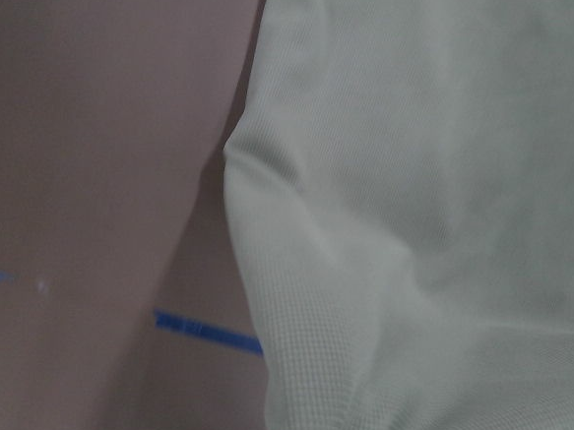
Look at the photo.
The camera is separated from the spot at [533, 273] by 33 centimetres.
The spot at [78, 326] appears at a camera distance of 29 centimetres.
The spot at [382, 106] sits 32 centimetres from the camera.
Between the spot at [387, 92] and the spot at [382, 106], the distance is 1 centimetre.
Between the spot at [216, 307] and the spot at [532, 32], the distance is 30 centimetres.
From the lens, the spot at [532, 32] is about 33 centimetres away.
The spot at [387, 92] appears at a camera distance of 32 centimetres.
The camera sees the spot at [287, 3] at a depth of 31 centimetres.
